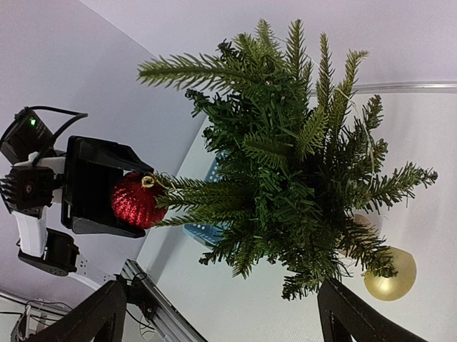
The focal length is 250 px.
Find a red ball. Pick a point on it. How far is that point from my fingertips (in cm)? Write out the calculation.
Where the fingertips would meet: at (221, 296), depth ≈ 9.3 cm
Red ball: at (133, 206), depth ≈ 20.6 cm
Forward = object depth − fingertip depth = 20.6 − 9.3 = 11.3 cm
Right of the fingertips ≈ -7.9 cm
Down from the fingertips ≈ -2.0 cm
Total distance = √(forward² + right² + down²) = √(11.3² + (-7.9)² + (-2.0)²) = 13.9 cm
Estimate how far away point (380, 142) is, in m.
0.159
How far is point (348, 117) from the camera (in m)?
0.526
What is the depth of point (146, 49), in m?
0.831
